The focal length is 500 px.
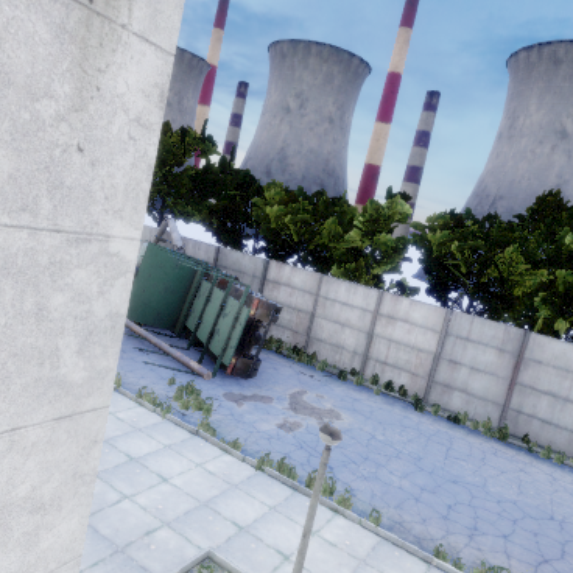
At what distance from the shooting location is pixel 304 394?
17200mm

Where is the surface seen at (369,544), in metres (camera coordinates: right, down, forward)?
(1.60, 4.96, 9.67)

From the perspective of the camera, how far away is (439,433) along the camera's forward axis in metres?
16.4

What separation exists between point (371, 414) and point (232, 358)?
501 centimetres

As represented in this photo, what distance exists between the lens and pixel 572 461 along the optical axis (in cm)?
1621

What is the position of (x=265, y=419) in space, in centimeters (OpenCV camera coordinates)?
(-61, 383, 1438)

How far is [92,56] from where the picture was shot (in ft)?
10.2

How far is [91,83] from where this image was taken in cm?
316

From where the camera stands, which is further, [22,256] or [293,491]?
[293,491]

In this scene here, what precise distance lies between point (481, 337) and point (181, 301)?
39.5ft

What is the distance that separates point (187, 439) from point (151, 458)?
1.33 m

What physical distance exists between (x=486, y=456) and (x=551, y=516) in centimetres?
293

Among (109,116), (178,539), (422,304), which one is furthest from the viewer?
(422,304)

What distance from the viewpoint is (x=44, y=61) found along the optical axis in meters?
2.88

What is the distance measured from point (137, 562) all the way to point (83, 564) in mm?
804

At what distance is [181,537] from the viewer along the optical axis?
8619 mm

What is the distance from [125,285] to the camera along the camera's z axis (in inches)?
150

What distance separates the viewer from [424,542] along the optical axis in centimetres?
1013

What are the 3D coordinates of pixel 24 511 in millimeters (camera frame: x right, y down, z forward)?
(-1885, 1615, 3576)

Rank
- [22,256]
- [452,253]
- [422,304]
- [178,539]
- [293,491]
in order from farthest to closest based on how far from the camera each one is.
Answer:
[452,253] > [422,304] > [293,491] > [178,539] > [22,256]

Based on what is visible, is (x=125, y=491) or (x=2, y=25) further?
(x=125, y=491)

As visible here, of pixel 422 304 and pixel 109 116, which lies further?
pixel 422 304

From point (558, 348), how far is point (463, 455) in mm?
5318
